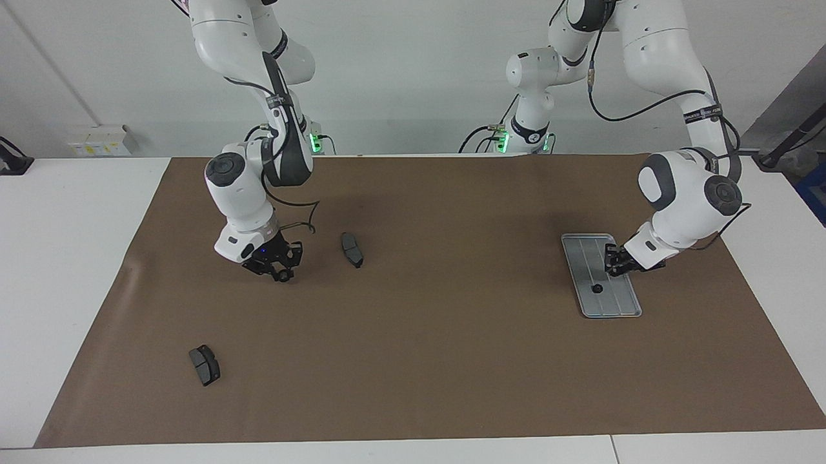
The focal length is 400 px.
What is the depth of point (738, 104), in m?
1.914
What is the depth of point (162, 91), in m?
1.717
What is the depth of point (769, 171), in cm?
124.7
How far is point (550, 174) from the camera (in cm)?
120.2
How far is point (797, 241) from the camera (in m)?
1.090
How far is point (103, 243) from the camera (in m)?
1.032
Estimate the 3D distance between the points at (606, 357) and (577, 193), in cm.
48.3
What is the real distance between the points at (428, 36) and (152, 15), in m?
1.032
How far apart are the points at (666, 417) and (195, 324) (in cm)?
104.0
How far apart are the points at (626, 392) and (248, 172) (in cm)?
88.0
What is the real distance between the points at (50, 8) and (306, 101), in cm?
92.4
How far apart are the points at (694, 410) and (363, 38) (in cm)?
157.9
